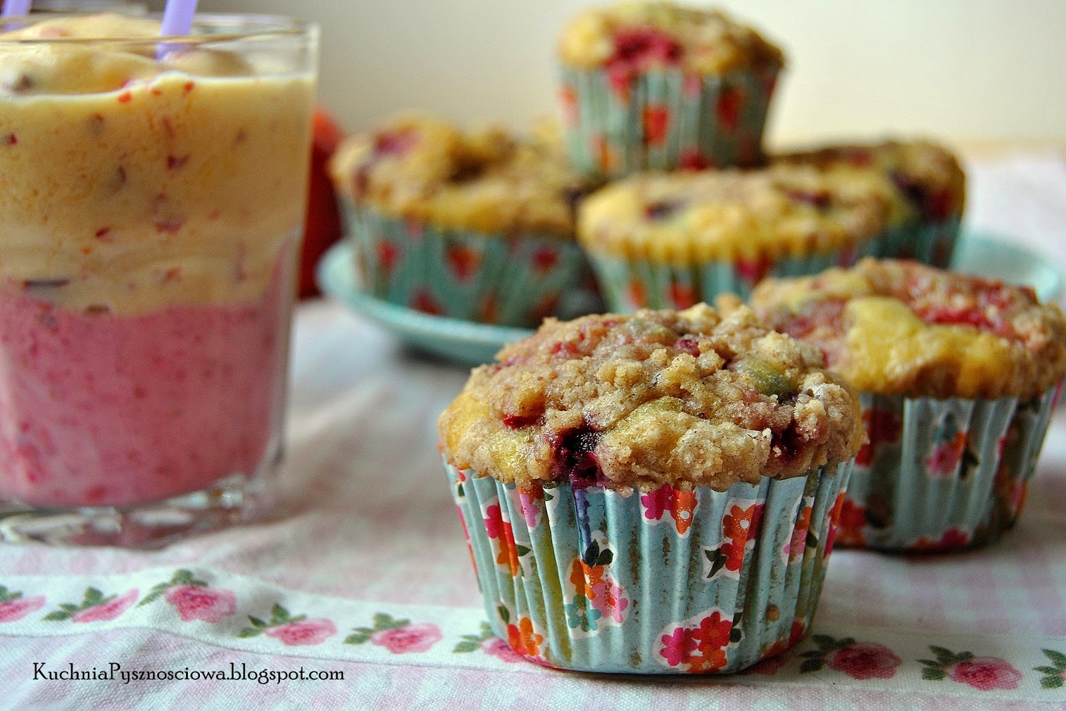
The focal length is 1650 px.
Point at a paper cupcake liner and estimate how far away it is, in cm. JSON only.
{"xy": [650, 570], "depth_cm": 28.0}
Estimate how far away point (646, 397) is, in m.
0.28
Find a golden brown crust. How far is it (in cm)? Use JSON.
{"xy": [653, 403], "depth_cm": 28.1}
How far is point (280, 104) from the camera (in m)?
0.34
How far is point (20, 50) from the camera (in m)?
0.31
